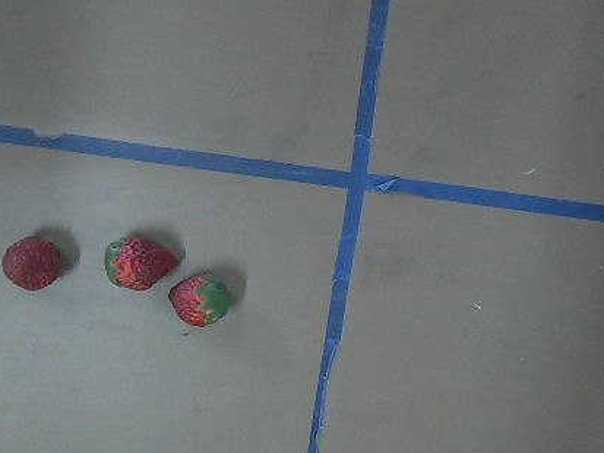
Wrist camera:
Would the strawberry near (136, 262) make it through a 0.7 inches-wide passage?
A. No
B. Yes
A
